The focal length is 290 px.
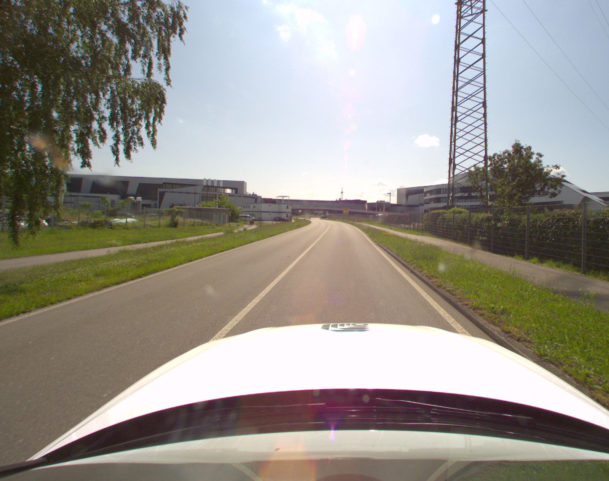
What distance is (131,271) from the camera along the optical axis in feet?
27.8

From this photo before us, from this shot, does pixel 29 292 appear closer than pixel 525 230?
Yes

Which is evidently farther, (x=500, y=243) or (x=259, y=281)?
(x=500, y=243)

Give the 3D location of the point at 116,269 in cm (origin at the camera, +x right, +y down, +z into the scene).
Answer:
(-490, 73, 848)

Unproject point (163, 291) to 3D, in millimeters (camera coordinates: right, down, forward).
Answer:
(-2883, 1029, 6585)

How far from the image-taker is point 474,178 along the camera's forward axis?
13.9 meters

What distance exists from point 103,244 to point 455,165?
1254 inches

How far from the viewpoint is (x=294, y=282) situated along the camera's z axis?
22.5 feet

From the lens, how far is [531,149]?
1266 cm

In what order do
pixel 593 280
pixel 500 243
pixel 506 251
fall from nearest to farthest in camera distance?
pixel 593 280 → pixel 506 251 → pixel 500 243

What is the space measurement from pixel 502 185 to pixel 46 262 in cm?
2068

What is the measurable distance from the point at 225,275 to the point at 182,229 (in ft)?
103

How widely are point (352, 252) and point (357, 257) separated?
134 cm

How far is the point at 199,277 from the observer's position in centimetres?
785

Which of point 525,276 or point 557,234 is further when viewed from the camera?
point 557,234

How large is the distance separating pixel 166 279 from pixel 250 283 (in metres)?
2.19

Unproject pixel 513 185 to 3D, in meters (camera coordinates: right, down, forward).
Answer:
(10.83, -2.78, 13.41)

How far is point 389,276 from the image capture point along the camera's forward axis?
23.2ft

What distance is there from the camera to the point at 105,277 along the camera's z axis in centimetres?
785

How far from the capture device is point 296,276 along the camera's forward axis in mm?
7394

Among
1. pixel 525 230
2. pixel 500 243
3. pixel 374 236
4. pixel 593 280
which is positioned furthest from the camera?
pixel 374 236

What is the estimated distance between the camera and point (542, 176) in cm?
1263

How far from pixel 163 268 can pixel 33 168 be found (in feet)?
15.7
